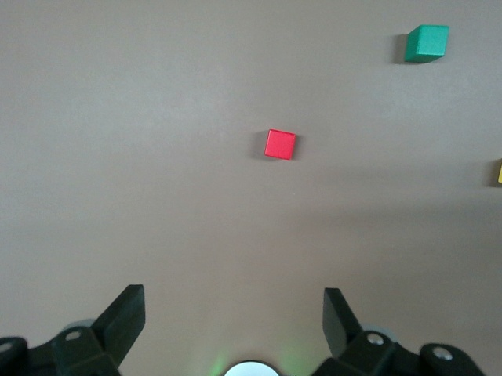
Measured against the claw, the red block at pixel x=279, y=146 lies right.
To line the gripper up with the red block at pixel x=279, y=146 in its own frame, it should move 5.9 centimetres right and 11.0 centimetres up.
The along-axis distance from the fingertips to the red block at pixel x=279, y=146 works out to 42.0 centimetres.
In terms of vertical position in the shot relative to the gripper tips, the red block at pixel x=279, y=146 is further up.
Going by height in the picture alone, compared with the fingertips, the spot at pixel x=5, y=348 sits lower.
